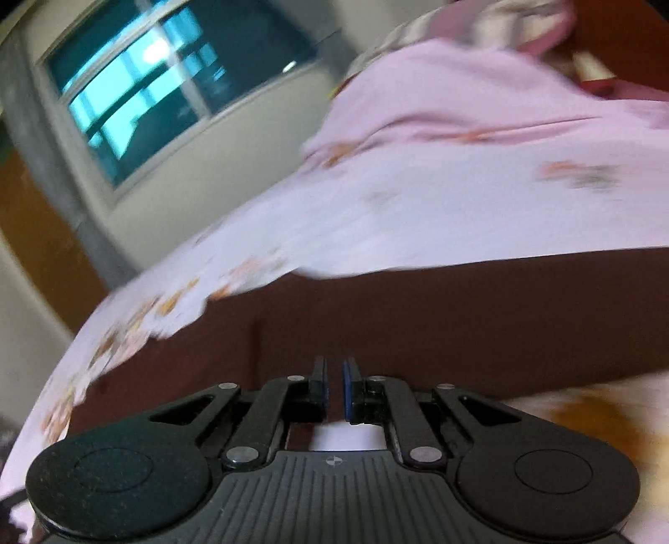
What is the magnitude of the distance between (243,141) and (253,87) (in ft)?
1.100

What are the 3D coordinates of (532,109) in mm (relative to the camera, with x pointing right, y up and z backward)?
(322, 292, -372)

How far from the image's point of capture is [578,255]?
0.607ft

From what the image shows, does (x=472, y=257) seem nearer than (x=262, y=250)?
Yes

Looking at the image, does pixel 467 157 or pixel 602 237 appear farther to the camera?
pixel 467 157

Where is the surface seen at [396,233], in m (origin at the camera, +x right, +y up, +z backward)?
(0.066, 0.061, -0.334)

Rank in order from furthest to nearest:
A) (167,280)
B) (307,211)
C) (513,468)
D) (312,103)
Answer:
(312,103), (167,280), (307,211), (513,468)

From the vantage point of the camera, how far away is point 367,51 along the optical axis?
707 millimetres

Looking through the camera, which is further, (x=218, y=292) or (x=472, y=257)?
(x=218, y=292)

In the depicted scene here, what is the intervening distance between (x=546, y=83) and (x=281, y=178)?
151.5 centimetres

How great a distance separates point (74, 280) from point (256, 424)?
2.560 metres

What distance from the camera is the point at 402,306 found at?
0.238 m

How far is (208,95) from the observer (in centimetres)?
145.7

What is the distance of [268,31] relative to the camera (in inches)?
51.38

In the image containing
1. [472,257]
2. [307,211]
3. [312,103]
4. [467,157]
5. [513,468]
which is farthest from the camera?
[312,103]

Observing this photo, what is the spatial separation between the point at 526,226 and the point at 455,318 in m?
0.125

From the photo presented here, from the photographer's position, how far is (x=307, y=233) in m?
0.454

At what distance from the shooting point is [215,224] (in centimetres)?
98.0

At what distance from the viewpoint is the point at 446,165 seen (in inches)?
16.10

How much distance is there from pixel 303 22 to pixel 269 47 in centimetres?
26.1

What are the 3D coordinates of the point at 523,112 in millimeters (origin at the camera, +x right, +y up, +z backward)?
(306, 286, -381)

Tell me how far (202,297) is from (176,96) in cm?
165.6

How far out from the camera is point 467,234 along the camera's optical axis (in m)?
0.275
